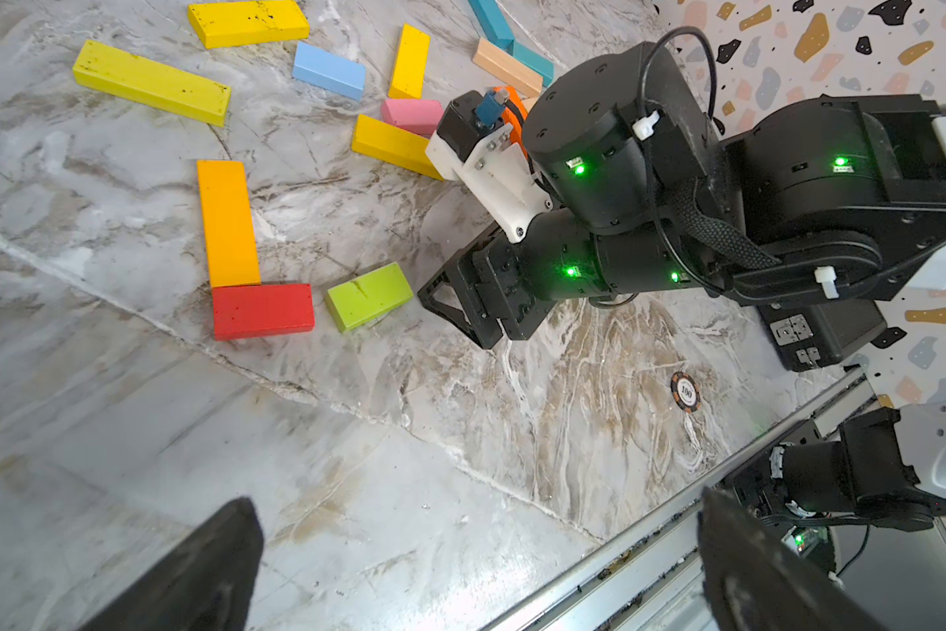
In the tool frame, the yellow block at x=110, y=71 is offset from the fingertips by 252 millimetres to the left, 63 millimetres up and 266 millimetres forward.
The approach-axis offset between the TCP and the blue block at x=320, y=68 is 356 millimetres.
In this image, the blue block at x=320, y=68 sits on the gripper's left.
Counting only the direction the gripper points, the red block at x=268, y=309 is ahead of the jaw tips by 187 millimetres.
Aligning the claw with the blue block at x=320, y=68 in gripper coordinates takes 136 millimetres to the left and 59 millimetres up.
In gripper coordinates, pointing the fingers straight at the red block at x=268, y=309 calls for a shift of 138 millimetres to the left and 67 millimetres down.
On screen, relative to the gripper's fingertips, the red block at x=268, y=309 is higher.
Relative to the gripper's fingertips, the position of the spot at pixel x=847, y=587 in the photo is lower.
